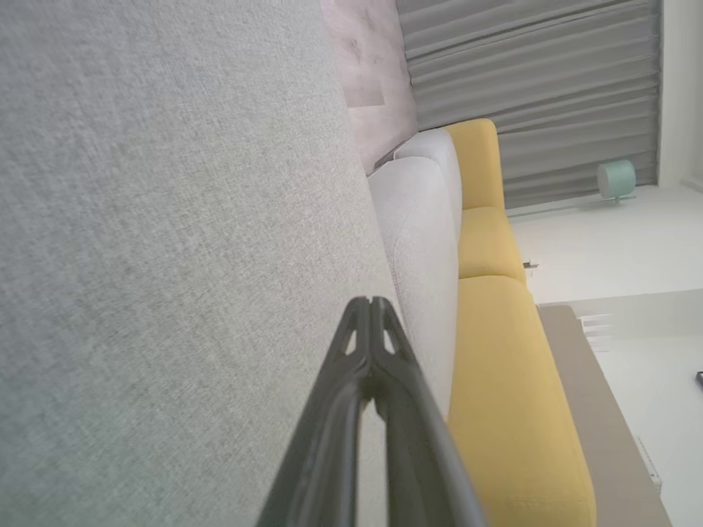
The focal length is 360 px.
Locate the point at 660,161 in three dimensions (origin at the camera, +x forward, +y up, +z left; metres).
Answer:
(3.024, 0.920, -2.757)

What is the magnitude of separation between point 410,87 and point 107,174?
3.566m

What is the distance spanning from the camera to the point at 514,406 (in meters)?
0.934

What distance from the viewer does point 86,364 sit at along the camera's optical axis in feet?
0.386

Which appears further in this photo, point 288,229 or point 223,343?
point 288,229

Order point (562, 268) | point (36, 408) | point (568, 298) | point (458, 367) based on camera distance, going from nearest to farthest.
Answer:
1. point (36, 408)
2. point (458, 367)
3. point (568, 298)
4. point (562, 268)

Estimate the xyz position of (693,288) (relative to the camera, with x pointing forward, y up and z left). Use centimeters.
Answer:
(165.7, -12.0, -171.2)

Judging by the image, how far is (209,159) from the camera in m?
0.177

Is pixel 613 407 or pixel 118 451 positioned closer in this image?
pixel 118 451

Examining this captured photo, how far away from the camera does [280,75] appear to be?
0.257 meters

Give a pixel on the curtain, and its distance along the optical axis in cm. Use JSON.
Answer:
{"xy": [528, 88], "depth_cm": 314.8}

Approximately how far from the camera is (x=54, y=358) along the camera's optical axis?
11.0 centimetres

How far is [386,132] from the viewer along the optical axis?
215.5cm

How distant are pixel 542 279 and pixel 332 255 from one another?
86.49 inches

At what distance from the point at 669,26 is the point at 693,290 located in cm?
241.6

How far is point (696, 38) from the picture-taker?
103.68 inches

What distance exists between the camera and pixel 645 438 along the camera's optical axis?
4.298 ft

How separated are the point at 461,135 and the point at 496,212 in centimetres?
64.3
